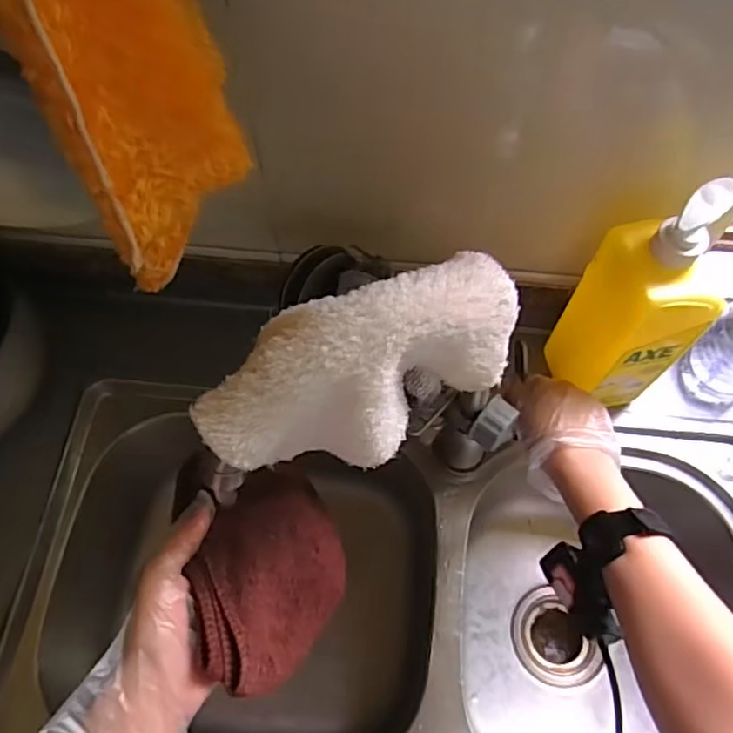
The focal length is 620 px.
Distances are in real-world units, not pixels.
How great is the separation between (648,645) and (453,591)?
0.848ft

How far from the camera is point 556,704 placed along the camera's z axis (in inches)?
27.14

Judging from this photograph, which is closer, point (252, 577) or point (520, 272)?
point (252, 577)

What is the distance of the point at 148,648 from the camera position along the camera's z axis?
1.162 feet

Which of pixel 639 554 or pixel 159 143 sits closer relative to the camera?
pixel 159 143

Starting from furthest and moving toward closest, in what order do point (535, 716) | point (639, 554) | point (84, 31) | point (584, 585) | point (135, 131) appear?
1. point (535, 716)
2. point (584, 585)
3. point (639, 554)
4. point (135, 131)
5. point (84, 31)

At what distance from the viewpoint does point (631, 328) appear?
0.49 meters

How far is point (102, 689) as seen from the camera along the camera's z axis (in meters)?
0.34

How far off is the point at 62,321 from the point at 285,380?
45.0 cm

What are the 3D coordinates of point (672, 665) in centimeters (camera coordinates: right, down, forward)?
(16.7, 16.3, 33.9)

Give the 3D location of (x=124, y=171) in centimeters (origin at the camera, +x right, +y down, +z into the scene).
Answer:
(-11.8, -9.4, 30.2)

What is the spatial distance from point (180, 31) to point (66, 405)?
478 mm

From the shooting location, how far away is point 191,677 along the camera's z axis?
1.200 ft

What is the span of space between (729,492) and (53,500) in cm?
68.6

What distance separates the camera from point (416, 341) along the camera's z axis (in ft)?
1.02

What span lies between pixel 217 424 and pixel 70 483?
1.372ft

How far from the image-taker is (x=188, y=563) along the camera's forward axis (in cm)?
39.8

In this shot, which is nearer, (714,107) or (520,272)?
(714,107)

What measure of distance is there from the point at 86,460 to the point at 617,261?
54.8cm

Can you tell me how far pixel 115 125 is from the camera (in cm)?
28.7

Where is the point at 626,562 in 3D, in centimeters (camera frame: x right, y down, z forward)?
(16.7, 12.6, 39.8)

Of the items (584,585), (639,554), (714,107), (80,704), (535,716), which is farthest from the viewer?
(535,716)

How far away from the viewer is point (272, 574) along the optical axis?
16.62 inches
